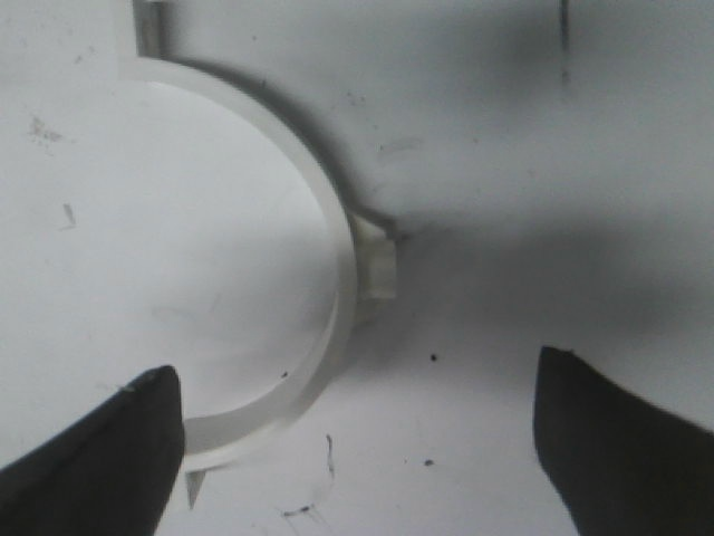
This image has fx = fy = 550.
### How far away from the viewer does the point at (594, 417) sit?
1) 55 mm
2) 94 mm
2

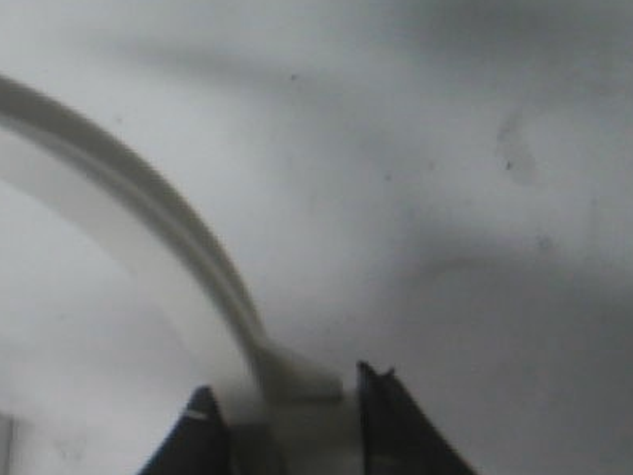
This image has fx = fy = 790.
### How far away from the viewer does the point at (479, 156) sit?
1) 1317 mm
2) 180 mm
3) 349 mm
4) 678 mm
2

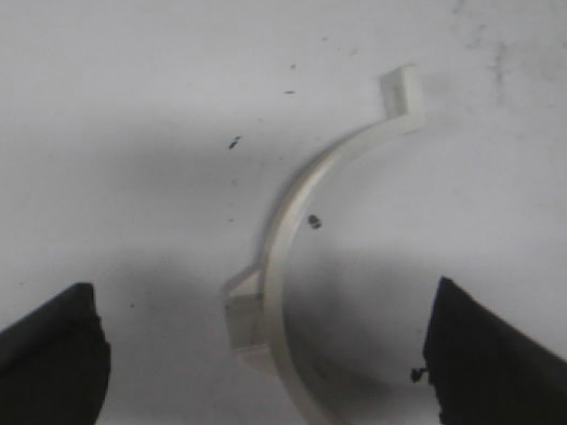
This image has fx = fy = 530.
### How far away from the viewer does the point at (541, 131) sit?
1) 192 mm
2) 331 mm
1

